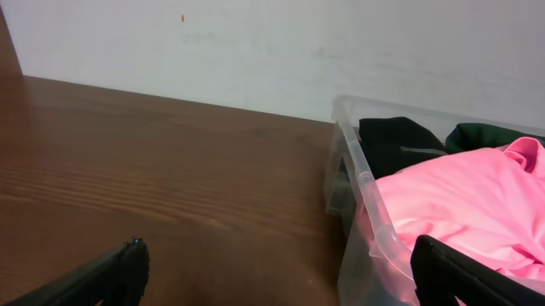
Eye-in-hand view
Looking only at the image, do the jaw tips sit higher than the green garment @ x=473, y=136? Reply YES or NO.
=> NO.
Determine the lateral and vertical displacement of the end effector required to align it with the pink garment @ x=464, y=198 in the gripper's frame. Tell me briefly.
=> Move the gripper 15.3 cm right and 5.7 cm down.
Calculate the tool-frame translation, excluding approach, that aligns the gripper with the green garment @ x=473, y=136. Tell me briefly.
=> You'd move 24.4 cm right and 5.6 cm down.
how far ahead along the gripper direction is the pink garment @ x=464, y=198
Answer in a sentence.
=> For the fingertips to be even with the pink garment @ x=464, y=198, the arm must advance 11.2 cm.
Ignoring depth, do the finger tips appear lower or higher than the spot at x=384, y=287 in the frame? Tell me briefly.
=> In the frame, the finger tips appear higher than the spot at x=384, y=287.
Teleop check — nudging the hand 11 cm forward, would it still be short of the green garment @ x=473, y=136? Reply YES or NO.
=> YES.
